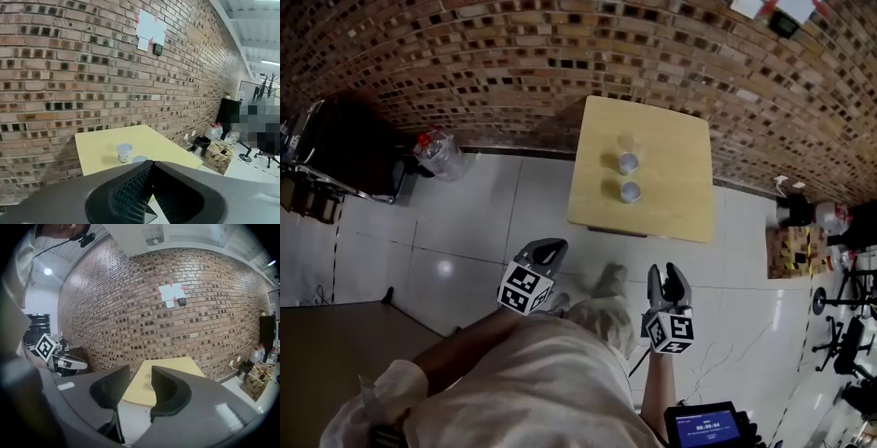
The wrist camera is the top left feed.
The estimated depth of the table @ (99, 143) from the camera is sixty-nine centimetres.
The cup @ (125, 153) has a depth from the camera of fifty-two centimetres.
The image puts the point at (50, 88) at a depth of fifty-eight centimetres.
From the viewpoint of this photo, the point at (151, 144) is seventy-six centimetres away.
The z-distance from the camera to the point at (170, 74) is one hundred nine centimetres.
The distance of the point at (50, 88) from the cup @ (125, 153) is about fifty-five centimetres.
